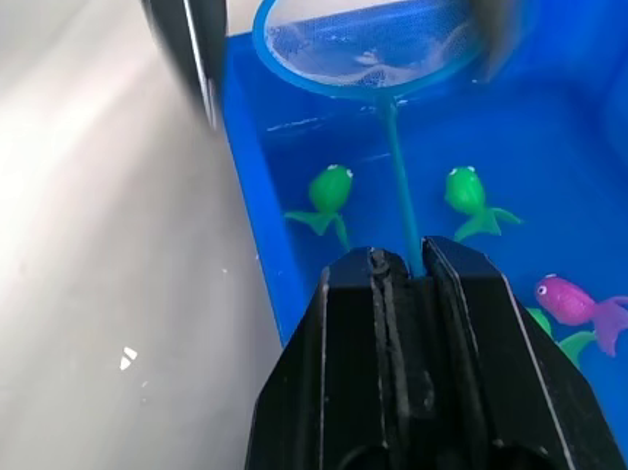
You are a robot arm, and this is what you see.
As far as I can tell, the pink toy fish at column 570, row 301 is 21 centimeters from the camera.
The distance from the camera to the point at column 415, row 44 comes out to 18 centimeters.
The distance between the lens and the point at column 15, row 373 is 24 centimeters.
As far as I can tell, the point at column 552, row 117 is 27 centimeters from the camera.
